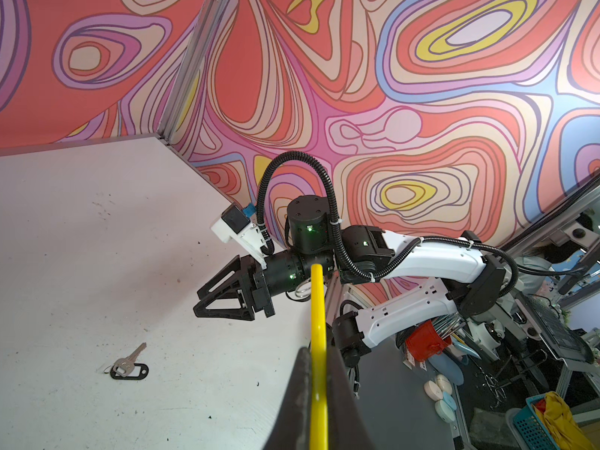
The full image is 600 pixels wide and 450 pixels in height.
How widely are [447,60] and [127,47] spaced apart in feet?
2.463

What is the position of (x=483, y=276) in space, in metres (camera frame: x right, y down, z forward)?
(0.319, 0.083, 0.415)

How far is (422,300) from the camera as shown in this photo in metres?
0.489

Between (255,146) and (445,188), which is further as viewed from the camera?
(255,146)

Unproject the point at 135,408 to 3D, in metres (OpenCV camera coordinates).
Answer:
(-0.234, 0.246, 0.383)

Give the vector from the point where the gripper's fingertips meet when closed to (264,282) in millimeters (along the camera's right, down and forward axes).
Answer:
(-53, 23, 252)

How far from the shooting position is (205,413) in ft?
1.391

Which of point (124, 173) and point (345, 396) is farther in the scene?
point (124, 173)

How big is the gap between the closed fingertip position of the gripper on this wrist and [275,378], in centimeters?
49.9

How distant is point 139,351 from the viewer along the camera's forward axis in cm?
42.8

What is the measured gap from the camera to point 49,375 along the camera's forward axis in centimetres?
35.9

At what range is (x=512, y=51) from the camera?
521mm

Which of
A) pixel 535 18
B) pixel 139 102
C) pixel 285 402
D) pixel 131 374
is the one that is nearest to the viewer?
pixel 285 402

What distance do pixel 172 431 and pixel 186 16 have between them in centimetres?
85.1

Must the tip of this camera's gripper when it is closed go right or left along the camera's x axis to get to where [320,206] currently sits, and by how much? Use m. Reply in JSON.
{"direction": "right", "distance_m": 0.025}

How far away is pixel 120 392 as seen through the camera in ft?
1.265

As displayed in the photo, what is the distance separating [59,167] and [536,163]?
1.094 m

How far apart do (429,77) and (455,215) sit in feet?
1.151

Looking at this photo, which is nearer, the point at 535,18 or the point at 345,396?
the point at 345,396

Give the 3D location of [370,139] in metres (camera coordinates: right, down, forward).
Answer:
(0.199, -0.222, 0.685)

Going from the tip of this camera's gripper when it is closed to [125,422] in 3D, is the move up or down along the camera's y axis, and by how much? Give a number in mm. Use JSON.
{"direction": "down", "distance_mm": 205}

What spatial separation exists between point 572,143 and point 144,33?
3.427ft

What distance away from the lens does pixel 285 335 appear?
0.609 metres

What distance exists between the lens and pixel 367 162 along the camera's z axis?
0.710m

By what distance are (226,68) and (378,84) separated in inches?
17.34

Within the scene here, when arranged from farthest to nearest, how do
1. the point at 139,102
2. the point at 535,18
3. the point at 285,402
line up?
the point at 139,102 > the point at 535,18 > the point at 285,402

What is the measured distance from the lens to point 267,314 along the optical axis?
35.7cm
